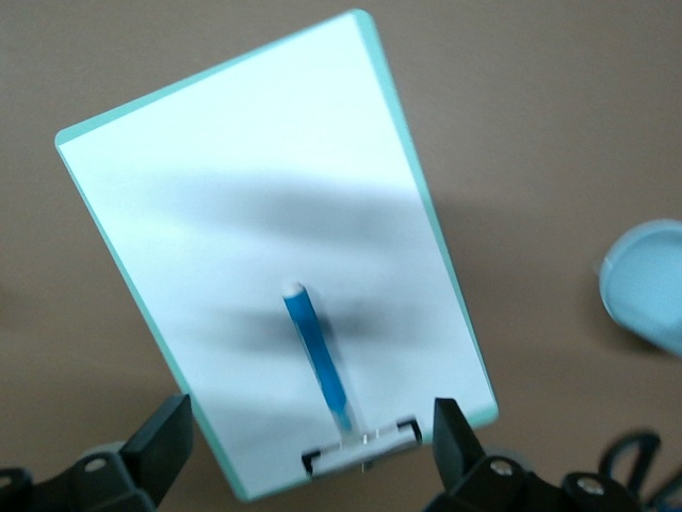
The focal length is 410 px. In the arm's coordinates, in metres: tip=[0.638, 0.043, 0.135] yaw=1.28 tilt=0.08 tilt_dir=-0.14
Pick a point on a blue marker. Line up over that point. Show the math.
Blue marker: at (296, 299)
Where the gripper would land: (324, 303)
Error right in the picture: about -0.019 m
Error up in the picture: about 0.008 m
Picture right, in the arm's axes = (cos(yaw), sin(yaw)) = (cos(1.28), sin(1.28)) = (0.287, 0.958)
Picture up, in the arm's axes = (-sin(yaw), cos(yaw)) = (-0.958, 0.287)
Move = error right * picture right + error up * picture up = -0.019 * (0.287, 0.958) + 0.008 * (-0.958, 0.287) = (-0.013, -0.016) m
New position = tip + move = (0.638, 0.043) + (-0.013, -0.016) = (0.625, 0.027) m
Length of the move = sqrt((-0.013)^2 + (-0.016)^2) = 0.021 m
Lined up already (within 0.02 m)? 0.021 >= 0.02, so no
